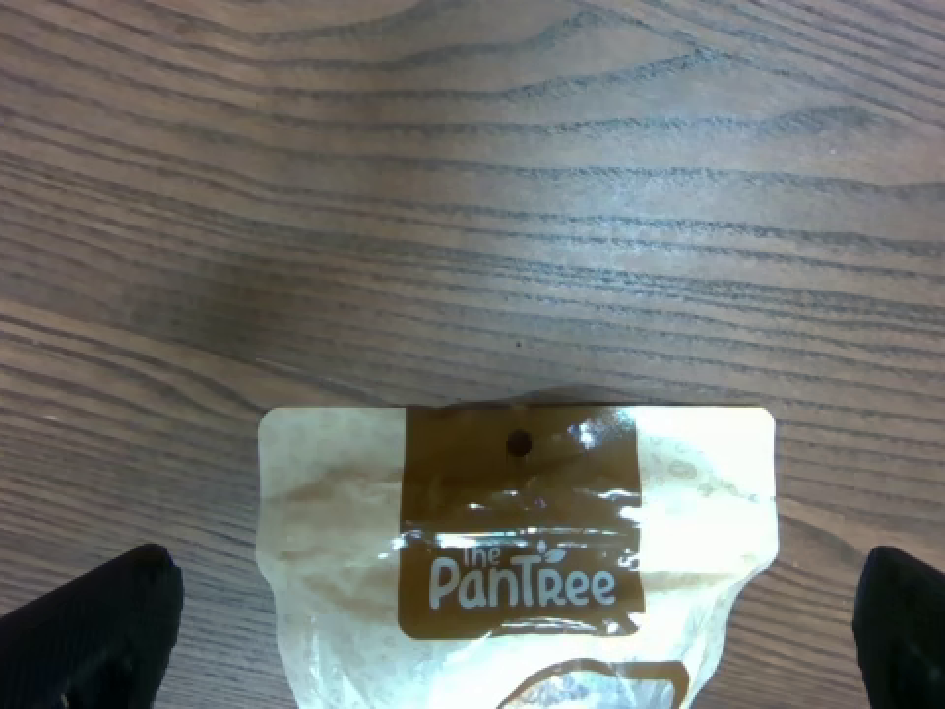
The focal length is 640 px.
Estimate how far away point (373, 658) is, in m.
0.20
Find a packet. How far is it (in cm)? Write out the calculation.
Pixel: (514, 550)
Opposite edges: (256, 557), (772, 557)
Size in pixels = 772 - 256 = 516 px
True size ≈ 16.6 cm
Distance from the camera = focal length × true size / size in pixels = 640 × 16.6 / 516 = 20.6 cm
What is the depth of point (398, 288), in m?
0.19
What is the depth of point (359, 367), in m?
0.19
